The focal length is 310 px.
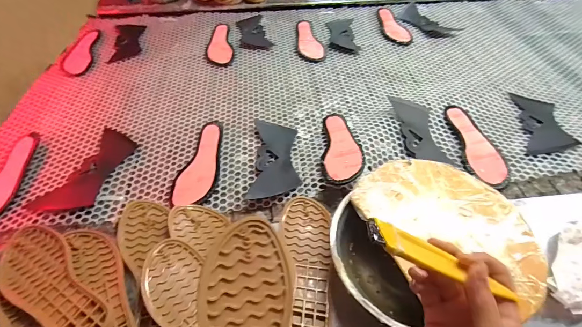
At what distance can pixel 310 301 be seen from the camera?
1.325 ft

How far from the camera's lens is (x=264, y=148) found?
2.083 ft

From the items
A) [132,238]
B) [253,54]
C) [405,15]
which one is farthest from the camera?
[405,15]

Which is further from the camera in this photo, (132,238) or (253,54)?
(253,54)

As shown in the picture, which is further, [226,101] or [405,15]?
[405,15]

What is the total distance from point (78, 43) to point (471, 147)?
1.050 m

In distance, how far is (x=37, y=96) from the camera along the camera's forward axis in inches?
29.28

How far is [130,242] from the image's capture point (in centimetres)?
46.4

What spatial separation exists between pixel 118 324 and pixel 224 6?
982mm

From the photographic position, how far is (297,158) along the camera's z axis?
2.037ft

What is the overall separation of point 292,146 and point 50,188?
462mm

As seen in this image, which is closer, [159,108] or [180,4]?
[159,108]

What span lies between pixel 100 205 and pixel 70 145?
19.4 cm

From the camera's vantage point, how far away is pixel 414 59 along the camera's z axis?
0.866 m

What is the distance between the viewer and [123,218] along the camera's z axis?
1.560 ft

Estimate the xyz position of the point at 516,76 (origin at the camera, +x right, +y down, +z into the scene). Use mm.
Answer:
(597, -230, 819)

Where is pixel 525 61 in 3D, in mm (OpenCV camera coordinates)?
(661, -288, 870)

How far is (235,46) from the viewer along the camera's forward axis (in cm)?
90.6

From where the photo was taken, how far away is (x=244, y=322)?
0.266 m

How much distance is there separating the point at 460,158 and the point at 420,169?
0.199 m

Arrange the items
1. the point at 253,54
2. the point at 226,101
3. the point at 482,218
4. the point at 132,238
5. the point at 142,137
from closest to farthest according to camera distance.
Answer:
the point at 482,218, the point at 132,238, the point at 142,137, the point at 226,101, the point at 253,54

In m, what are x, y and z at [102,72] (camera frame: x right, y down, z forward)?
(-0.507, -0.245, 0.832)

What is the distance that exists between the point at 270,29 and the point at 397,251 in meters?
0.888
